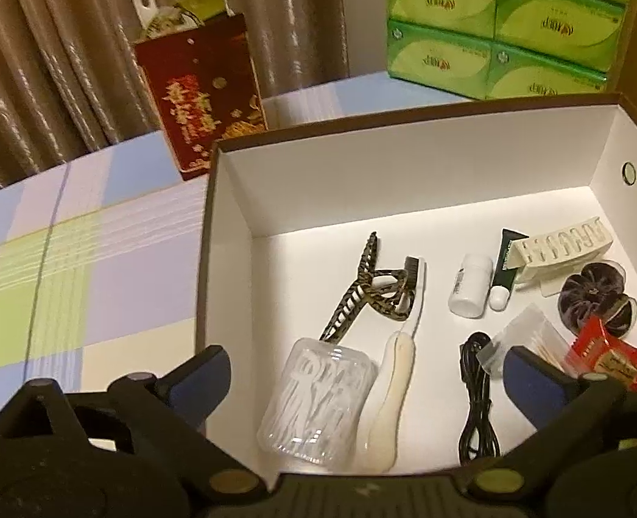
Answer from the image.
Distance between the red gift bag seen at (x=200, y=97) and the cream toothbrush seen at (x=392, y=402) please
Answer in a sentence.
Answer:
distance from the red gift bag seen at (x=200, y=97) to the cream toothbrush seen at (x=392, y=402) is roughly 34.6 cm
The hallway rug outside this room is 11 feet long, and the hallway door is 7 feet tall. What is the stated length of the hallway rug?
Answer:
11 feet
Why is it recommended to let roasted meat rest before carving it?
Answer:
Resting allows the juices to redistribute, so that less liquid is lost when the meat is cut.
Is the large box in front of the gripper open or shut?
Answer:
The box is open at the top, with its contents visible.
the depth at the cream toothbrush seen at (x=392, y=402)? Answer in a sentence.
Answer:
The distance from the camera to the cream toothbrush seen at (x=392, y=402) is 32.9 cm.
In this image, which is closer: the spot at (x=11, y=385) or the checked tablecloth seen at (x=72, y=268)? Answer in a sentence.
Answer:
The spot at (x=11, y=385) and the checked tablecloth seen at (x=72, y=268) differ in depth, and the closer of them is the spot at (x=11, y=385).
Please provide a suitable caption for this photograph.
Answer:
Assorted personal items awaiting a robotic gripper
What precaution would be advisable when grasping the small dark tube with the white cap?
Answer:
Grip gently to avoid squeezing it.
